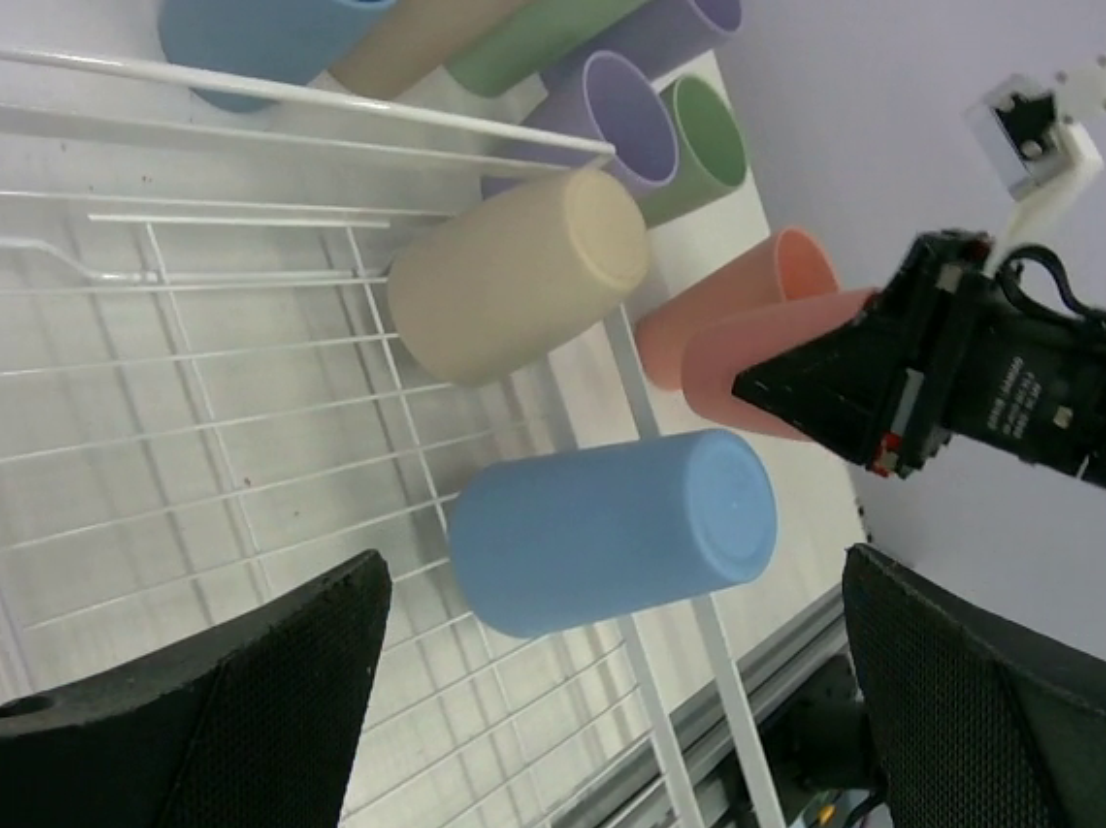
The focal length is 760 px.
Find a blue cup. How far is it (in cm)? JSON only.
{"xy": [579, 538], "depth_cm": 30.0}
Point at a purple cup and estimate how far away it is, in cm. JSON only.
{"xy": [610, 101], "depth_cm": 44.8}
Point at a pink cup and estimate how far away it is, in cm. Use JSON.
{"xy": [751, 338], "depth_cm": 39.1}
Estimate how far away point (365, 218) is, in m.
0.40
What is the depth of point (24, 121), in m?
0.21
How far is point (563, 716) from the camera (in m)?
0.43
